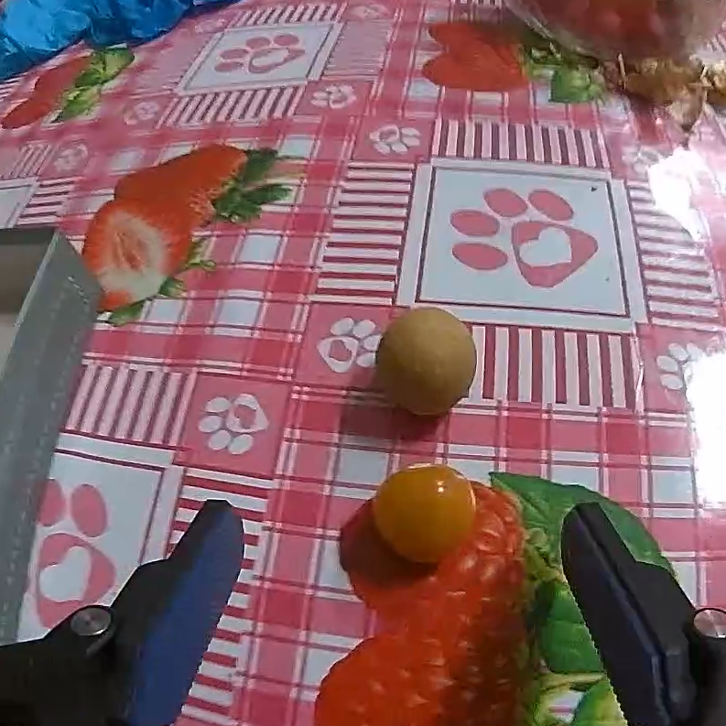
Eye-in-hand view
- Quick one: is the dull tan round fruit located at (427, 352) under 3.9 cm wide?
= yes
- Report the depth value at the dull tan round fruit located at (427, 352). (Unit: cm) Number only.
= 13.6
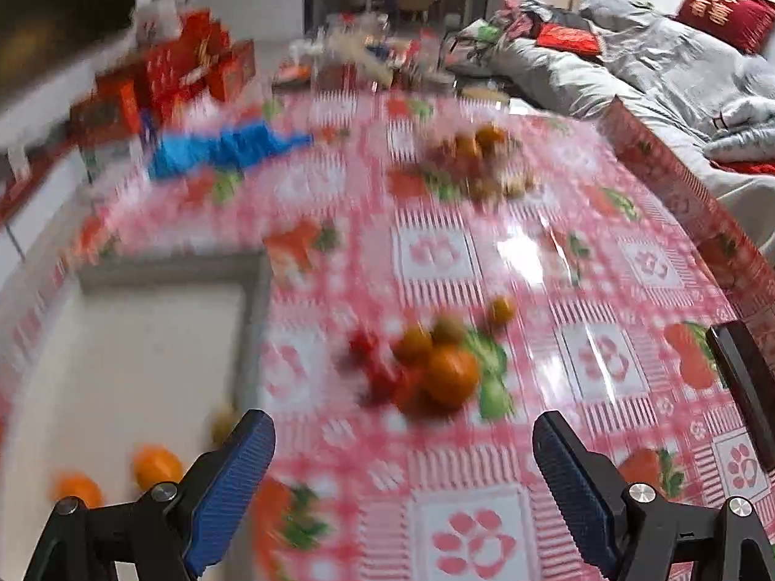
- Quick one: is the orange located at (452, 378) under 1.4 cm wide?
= no
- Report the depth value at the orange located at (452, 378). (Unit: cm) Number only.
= 23.1
